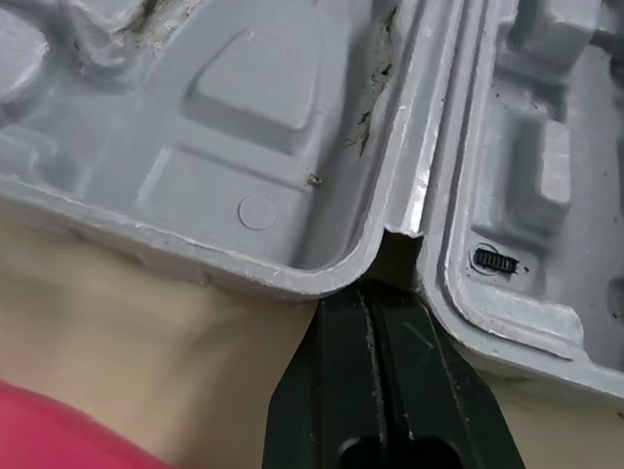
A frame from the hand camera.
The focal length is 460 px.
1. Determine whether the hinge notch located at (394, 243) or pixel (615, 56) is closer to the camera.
The hinge notch located at (394, 243)
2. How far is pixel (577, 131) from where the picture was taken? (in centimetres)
12.5 cm
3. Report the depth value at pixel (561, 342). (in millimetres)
76 mm
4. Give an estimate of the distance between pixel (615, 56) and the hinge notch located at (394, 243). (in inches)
4.3 in
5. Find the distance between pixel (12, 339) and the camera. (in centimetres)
8.7 cm
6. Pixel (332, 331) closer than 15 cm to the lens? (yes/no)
Yes
